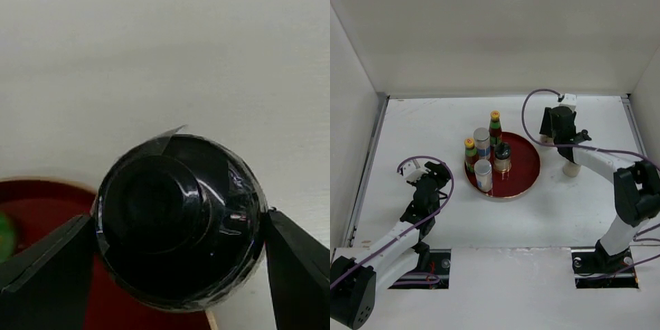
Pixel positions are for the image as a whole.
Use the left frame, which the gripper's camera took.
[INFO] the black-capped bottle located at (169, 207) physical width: 5.6 cm
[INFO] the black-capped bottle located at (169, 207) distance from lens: 12.2 cm
